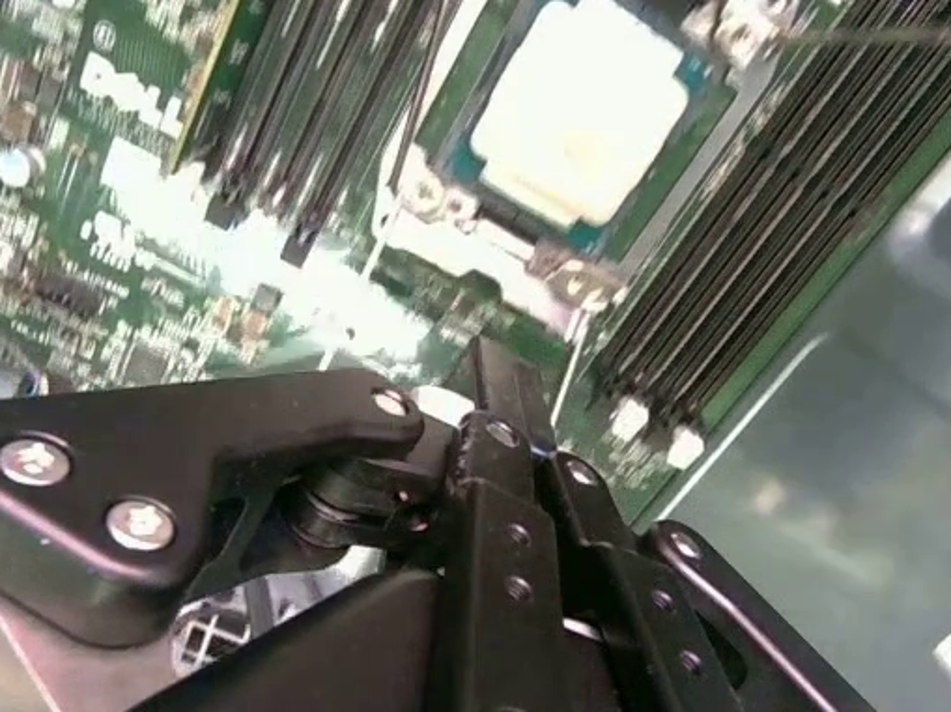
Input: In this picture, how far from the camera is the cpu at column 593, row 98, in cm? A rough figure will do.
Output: 18 cm.
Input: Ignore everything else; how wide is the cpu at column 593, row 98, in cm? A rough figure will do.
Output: 4 cm.
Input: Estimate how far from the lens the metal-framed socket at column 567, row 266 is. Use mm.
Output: 204 mm.
